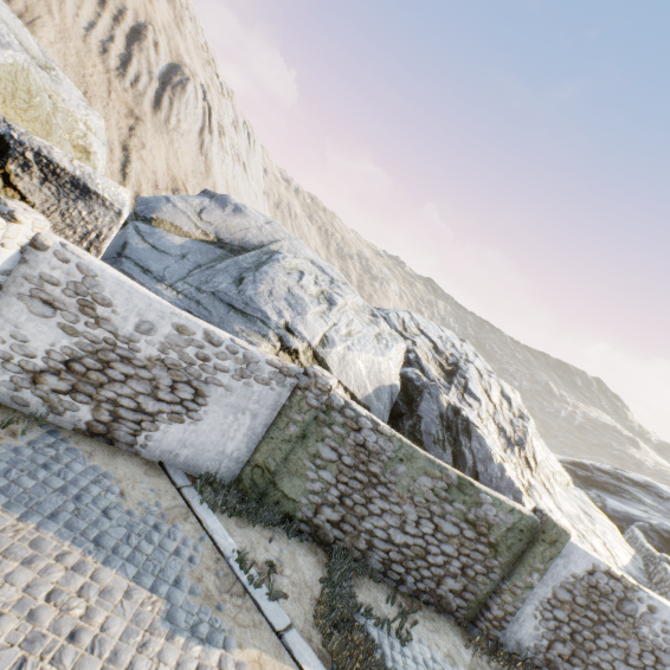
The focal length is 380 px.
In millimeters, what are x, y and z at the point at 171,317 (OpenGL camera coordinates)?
(-3060, 322, -7243)

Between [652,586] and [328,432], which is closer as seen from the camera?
[328,432]

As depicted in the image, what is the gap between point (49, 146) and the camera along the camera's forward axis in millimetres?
7341

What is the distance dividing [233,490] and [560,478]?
20962 mm

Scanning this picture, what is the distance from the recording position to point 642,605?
8639mm

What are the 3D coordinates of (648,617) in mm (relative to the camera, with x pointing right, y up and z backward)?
(7368, -6635, -8675)

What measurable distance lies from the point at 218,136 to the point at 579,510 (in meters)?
38.6

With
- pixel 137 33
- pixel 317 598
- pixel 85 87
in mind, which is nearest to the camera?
pixel 317 598

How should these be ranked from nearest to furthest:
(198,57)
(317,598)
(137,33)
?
1. (317,598)
2. (137,33)
3. (198,57)

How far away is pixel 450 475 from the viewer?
27.1 ft

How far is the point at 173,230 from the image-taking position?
11260 millimetres

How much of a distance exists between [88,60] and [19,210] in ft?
87.2

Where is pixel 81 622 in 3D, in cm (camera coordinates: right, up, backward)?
(-296, -336, -461)

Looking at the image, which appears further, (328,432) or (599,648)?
(599,648)

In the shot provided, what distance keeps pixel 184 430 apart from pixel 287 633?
402 centimetres

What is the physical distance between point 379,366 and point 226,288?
487cm

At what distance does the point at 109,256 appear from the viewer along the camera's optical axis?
30.3 ft

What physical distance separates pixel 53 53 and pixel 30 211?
24.6 m

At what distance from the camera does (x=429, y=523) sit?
8384 millimetres

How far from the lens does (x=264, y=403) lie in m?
8.05

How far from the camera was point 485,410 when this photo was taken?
53.8 feet

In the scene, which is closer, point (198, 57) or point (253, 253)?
point (253, 253)

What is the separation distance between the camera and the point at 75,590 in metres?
4.89
